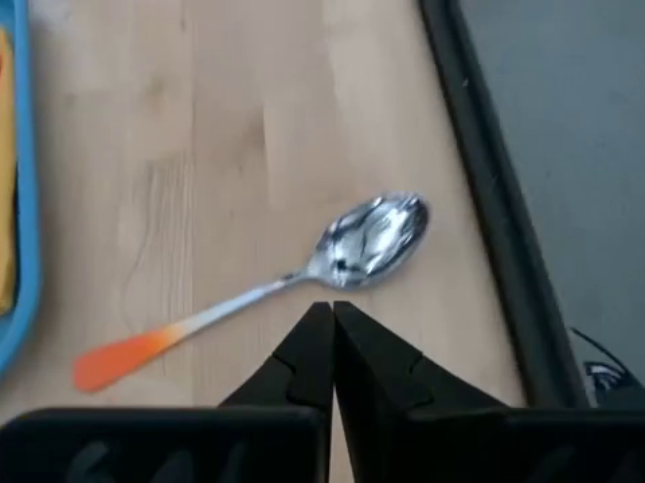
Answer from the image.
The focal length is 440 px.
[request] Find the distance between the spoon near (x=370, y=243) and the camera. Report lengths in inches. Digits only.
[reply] 8.6
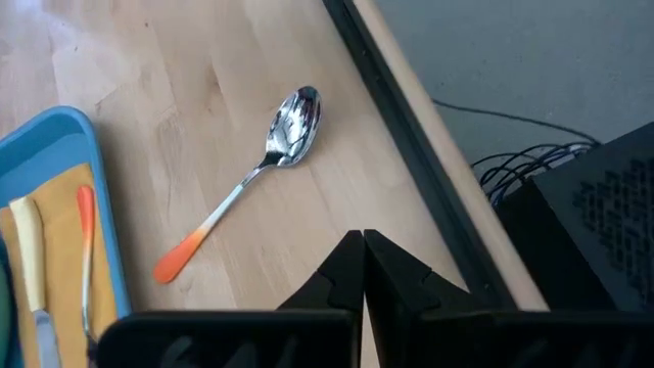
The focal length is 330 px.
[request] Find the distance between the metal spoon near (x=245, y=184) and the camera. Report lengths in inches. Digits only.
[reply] 10.1
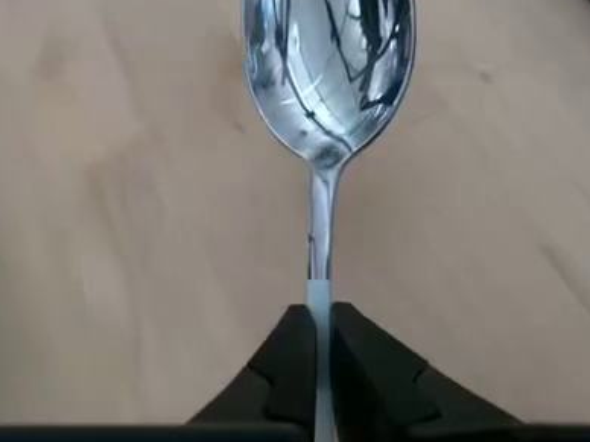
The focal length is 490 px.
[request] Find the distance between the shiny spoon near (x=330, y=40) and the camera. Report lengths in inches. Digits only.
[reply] 4.1
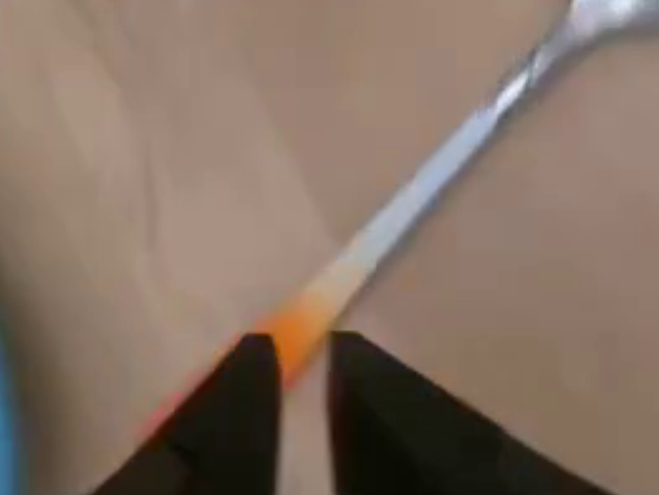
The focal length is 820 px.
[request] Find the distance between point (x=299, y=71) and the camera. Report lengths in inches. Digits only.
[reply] 7.1
